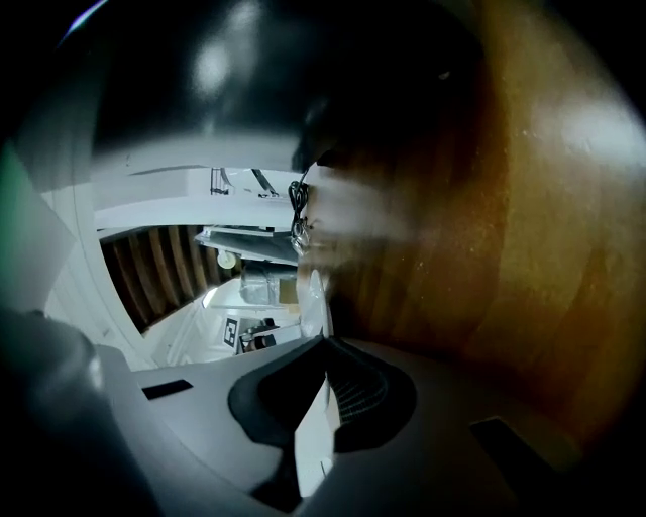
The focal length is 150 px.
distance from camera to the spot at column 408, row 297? Approx. 0.08 metres.
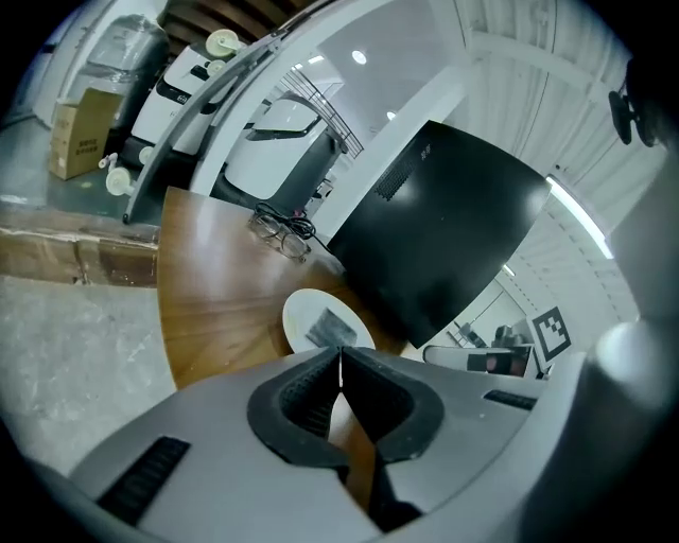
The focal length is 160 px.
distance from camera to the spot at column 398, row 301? Approx. 0.36 metres.
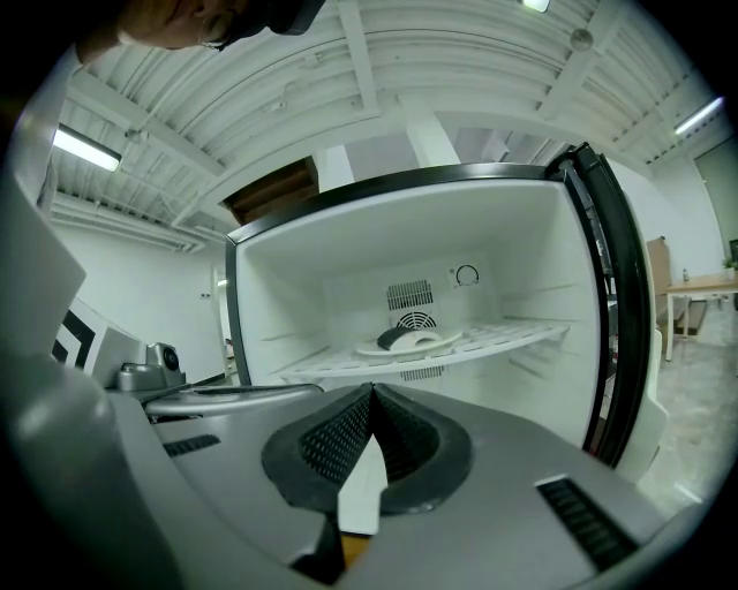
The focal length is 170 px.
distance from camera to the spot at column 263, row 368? Approx. 0.17 metres.
